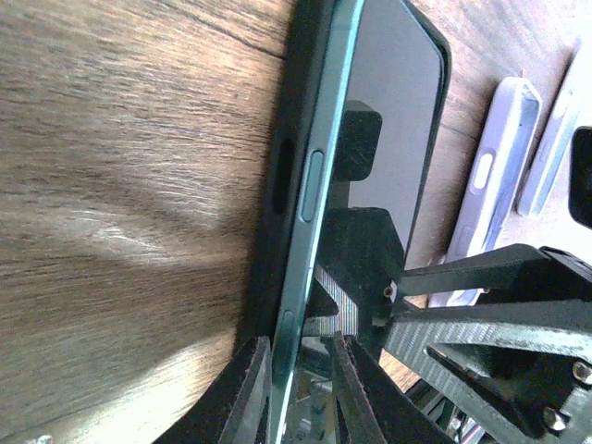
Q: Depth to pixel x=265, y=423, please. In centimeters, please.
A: About 8cm
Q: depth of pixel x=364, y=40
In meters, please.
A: About 0.09m
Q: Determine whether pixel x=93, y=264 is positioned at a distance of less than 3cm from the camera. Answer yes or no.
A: No
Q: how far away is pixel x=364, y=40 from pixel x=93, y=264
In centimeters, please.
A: About 8cm
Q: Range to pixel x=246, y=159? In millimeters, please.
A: About 91mm
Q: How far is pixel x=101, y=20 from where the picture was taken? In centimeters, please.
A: About 6cm
